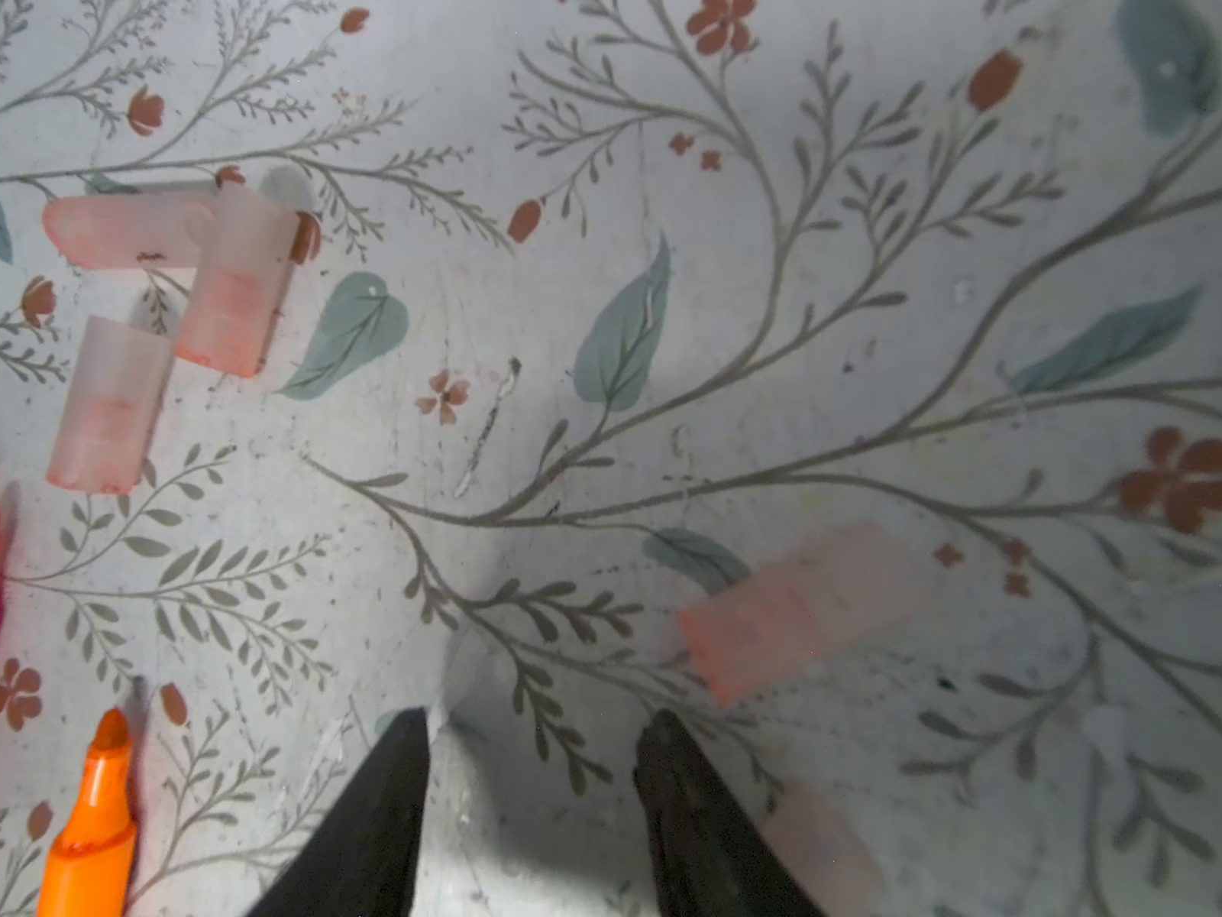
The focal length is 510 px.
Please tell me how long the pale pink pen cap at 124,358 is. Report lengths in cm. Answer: 3.5 cm
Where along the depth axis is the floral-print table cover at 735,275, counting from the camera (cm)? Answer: 9.6 cm
